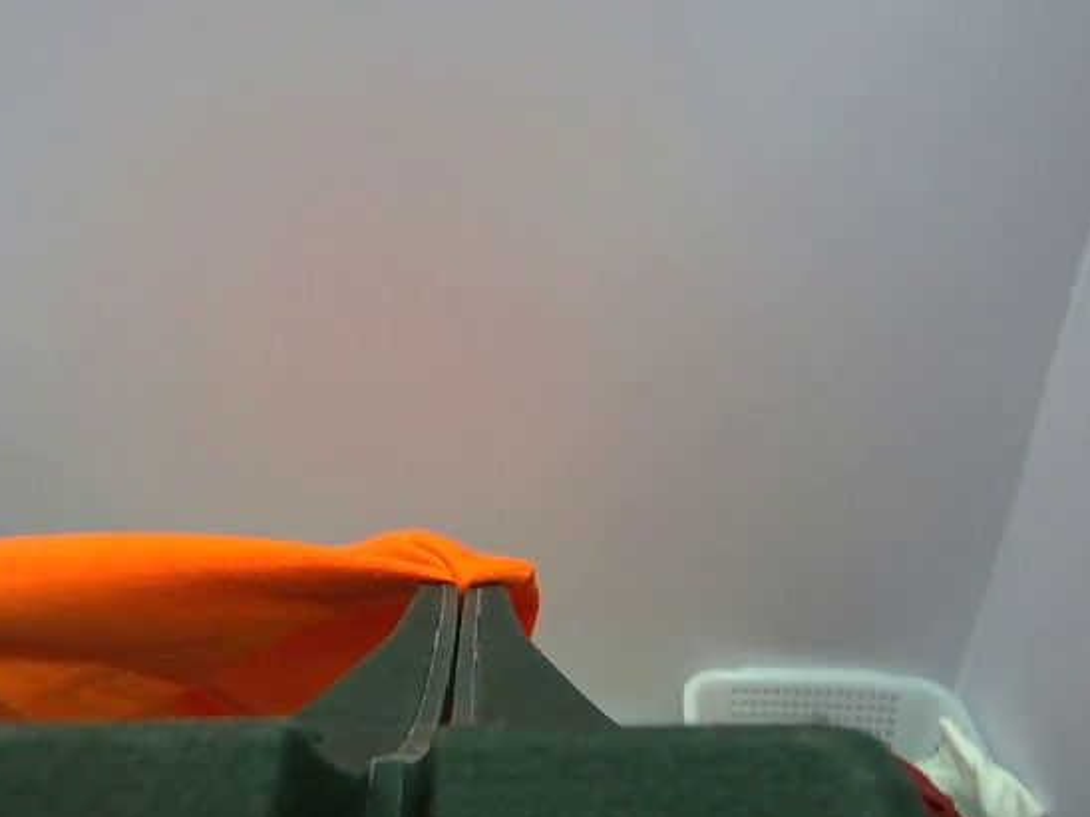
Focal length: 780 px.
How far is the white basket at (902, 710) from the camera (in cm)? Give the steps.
True span ≈ 27.2 cm
Edges: (687, 683), (976, 729)
Apparent span = √((976 - 687)² + (729 - 683)²) = 293 px
Distance = focal length × true span / apparent span = 780 × 27.2 / 293 = 72.4 cm
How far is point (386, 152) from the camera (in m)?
0.612
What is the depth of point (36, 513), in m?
0.881
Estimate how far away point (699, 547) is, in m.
0.750
